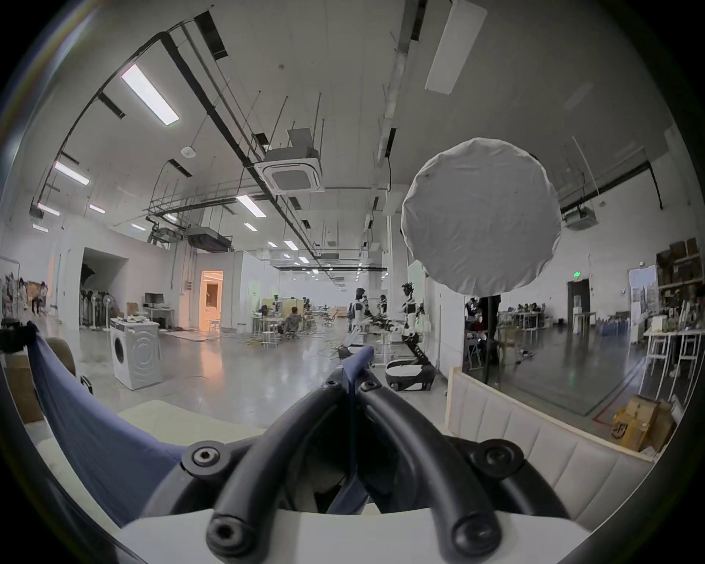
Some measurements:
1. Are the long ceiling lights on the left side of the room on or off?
on
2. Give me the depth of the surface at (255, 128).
3.76 meters.
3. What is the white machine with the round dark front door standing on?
It is standing on the shiny grey floor.
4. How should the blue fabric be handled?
Hold it by its edges and move it slowly so it doesn't snag or bunch up in the gripper.
